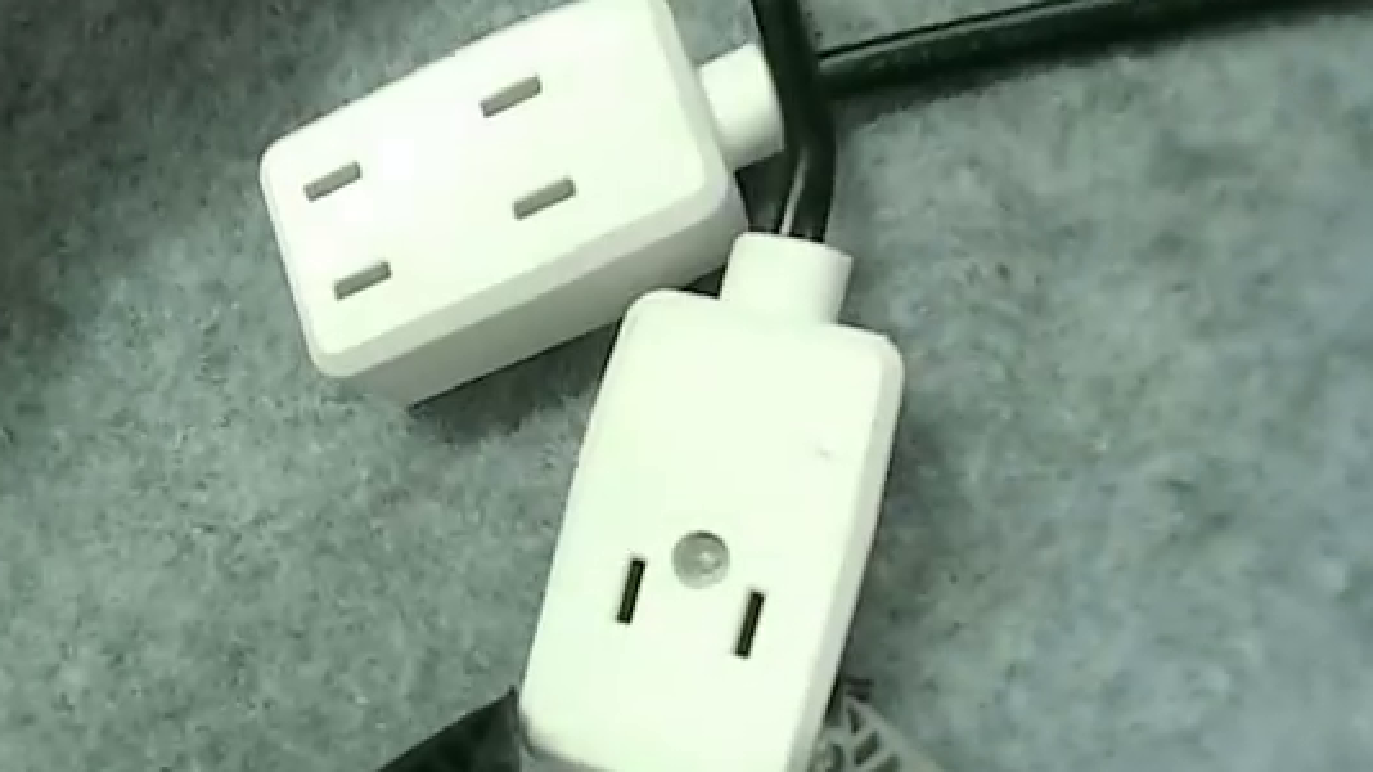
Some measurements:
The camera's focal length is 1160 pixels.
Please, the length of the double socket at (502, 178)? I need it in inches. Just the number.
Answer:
2.1
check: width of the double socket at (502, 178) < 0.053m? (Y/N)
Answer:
Y
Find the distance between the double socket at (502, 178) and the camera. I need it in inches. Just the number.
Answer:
4.6
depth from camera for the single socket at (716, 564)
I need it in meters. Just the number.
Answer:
0.111
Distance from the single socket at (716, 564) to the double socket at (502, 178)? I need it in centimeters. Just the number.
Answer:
4.4
